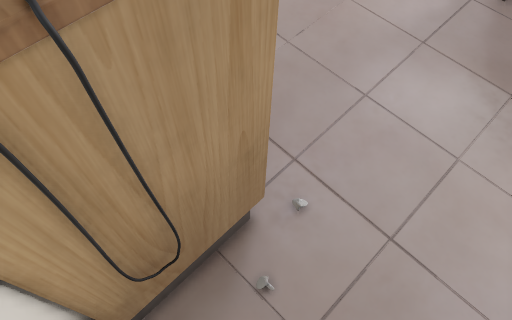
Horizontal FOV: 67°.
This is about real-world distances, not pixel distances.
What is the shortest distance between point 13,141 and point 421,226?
3.456 ft

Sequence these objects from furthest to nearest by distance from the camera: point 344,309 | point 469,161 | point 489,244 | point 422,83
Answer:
point 422,83 → point 469,161 → point 489,244 → point 344,309

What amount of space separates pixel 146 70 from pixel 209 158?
0.881ft

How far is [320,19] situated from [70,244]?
4.361 ft

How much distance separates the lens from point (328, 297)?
101.3 centimetres

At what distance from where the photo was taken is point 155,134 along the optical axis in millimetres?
510

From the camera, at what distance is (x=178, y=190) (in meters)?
0.662

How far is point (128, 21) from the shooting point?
0.364 meters

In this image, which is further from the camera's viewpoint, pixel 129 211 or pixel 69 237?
pixel 129 211

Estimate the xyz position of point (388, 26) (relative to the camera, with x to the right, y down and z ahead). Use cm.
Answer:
(52.6, -53.0, 153.5)

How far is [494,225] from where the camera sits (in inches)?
44.06

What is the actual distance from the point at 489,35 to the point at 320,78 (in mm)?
721

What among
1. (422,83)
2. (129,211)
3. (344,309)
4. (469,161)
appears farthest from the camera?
(422,83)

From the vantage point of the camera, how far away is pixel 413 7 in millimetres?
1594

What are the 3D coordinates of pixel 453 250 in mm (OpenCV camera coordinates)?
(551, 253, 1080)

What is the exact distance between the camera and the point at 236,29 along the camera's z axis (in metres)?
0.494

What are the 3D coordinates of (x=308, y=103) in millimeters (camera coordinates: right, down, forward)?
(181, -195, 1335)

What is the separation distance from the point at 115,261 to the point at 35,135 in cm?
35.0

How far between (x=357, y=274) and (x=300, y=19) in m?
1.011

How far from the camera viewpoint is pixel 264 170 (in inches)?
36.44

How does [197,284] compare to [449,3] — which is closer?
[197,284]

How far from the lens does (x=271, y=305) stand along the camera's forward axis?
1001 millimetres

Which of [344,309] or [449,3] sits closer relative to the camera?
[344,309]
